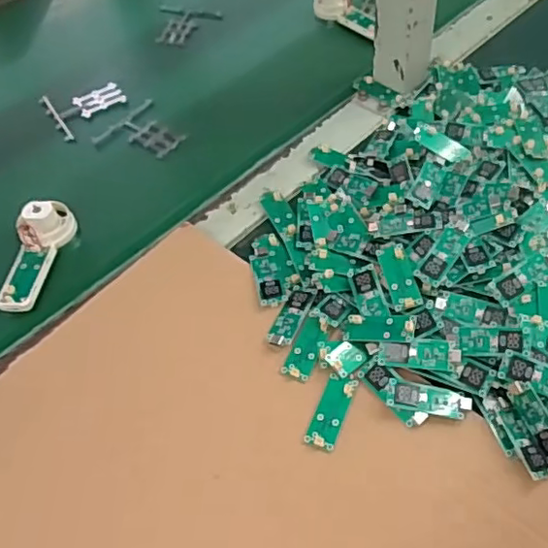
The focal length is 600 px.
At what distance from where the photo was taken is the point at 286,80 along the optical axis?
0.587m

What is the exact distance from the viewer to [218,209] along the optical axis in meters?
0.484

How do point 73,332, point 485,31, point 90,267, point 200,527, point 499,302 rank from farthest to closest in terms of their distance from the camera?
point 485,31 > point 90,267 > point 73,332 > point 499,302 > point 200,527

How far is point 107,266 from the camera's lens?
1.564 ft

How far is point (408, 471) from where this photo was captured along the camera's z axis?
34.2 centimetres

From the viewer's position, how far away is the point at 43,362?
404 millimetres

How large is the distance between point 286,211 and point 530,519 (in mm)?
274

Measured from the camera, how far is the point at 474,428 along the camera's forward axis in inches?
13.76

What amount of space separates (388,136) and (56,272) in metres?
0.282

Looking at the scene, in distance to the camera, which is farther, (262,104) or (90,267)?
(262,104)

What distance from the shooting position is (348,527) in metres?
0.328

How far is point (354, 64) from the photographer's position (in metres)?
0.591

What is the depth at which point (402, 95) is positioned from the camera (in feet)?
1.755

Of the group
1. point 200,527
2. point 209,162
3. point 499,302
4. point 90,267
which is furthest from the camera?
point 209,162

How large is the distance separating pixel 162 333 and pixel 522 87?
1.170ft

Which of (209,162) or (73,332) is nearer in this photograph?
(73,332)

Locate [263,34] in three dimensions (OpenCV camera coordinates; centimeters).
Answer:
(-1.0, -25.2, 63.7)

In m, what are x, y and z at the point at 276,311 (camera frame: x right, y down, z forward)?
(0.003, 0.026, 0.413)

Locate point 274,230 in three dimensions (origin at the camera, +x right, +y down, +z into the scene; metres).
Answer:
(0.001, -0.033, 0.458)

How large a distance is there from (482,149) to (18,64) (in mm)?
499

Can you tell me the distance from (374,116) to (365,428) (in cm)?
29.1

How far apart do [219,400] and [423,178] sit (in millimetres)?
223
